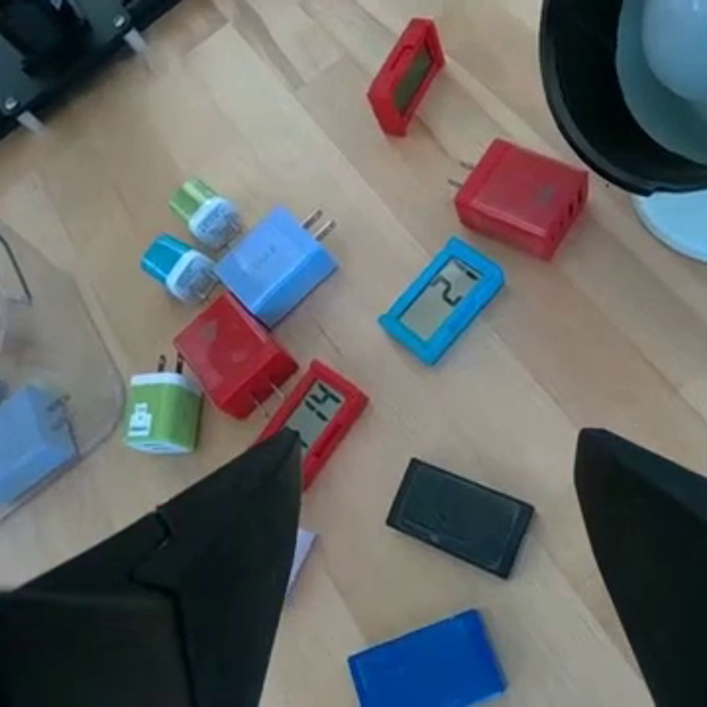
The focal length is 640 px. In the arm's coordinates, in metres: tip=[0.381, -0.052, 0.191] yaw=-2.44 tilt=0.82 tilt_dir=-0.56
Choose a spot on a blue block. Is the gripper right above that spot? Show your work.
Blue block: at (429, 660)
Going straight down, the gripper lands at: (550, 562)
Gap right in the image ≈ -0.055 m
Gap up in the image ≈ -0.040 m
Image right, in the arm's axes = (cos(yaw), sin(yaw)) = (cos(-2.44), sin(-2.44)) = (-0.764, -0.645)
Image up, in the arm's axes = (-sin(yaw), cos(yaw)) = (0.645, -0.764)
Move = gap right * image right + gap up * image up = -0.055 * (-0.764, -0.645) + (-0.040) * (0.645, -0.764) = (0.016, 0.066) m
Goal = tip + move = (0.381, -0.052) + (0.016, 0.066) = (0.397, 0.014) m
Length of the move = sqrt(0.016^2 + 0.066^2) = 0.068 m
Lined up (within 0.02 m)? 0.068 >= 0.02, so no
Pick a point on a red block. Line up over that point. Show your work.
Red block: at (525, 197)
Going straight down, the gripper lands at: (550, 562)
Gap right in the image ≈ 0.008 m (measured parallel to the ground, though from here the point appears left of the landing spot)
Gap up in the image ≈ 0.178 m
Image right, in the arm's axes = (cos(yaw), sin(yaw)) = (cos(-2.44), sin(-2.44)) = (-0.764, -0.645)
Image up, in the arm's axes = (-sin(yaw), cos(yaw)) = (0.645, -0.764)
Move = gap right * image right + gap up * image up = 0.008 * (-0.764, -0.645) + 0.178 * (0.645, -0.764) = (0.109, -0.141) m
Goal = tip + move = (0.381, -0.052) + (0.109, -0.141) = (0.490, -0.193) m
Length of the move = sqrt(0.109^2 + (-0.141)^2) = 0.178 m
Already lined up (within 0.02 m)? 0.178 >= 0.02, so no
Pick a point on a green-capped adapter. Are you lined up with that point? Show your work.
Green-capped adapter: at (163, 417)
Going straight down, the gripper lands at: (550, 562)
Gap right in the image ≈ -0.194 m
Gap up in the image ≈ 0.077 m
Image right, in the arm's axes = (cos(yaw), sin(yaw)) = (cos(-2.44), sin(-2.44)) = (-0.764, -0.645)
Image up, in the arm's axes = (-sin(yaw), cos(yaw)) = (0.645, -0.764)
Move = gap right * image right + gap up * image up = -0.194 * (-0.764, -0.645) + 0.077 * (0.645, -0.764) = (0.198, 0.066) m
Goal = tip + move = (0.381, -0.052) + (0.198, 0.066) = (0.579, 0.014) m
Length of the move = sqrt(0.198^2 + 0.066^2) = 0.209 m
Lined up (within 0.02 m)? 0.209 >= 0.02, so no
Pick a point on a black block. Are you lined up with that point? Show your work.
Black block: at (462, 519)
Going straight down, the gripper lands at: (550, 562)
Gap right in the image ≈ -0.036 m
Gap up in the image ≈ 0.019 m
Image right, in the arm's axes = (cos(yaw), sin(yaw)) = (cos(-2.44), sin(-2.44)) = (-0.764, -0.645)
Image up, in the arm's axes = (-sin(yaw), cos(yaw)) = (0.645, -0.764)
Move = gap right * image right + gap up * image up = -0.036 * (-0.764, -0.645) + 0.019 * (0.645, -0.764) = (0.040, 0.009) m
Goal = tip + move = (0.381, -0.052) + (0.040, 0.009) = (0.421, -0.043) m
Length of the move = sqrt(0.040^2 + 0.009^2) = 0.041 m
Lined up (within 0.02 m)? 0.041 >= 0.02, so no
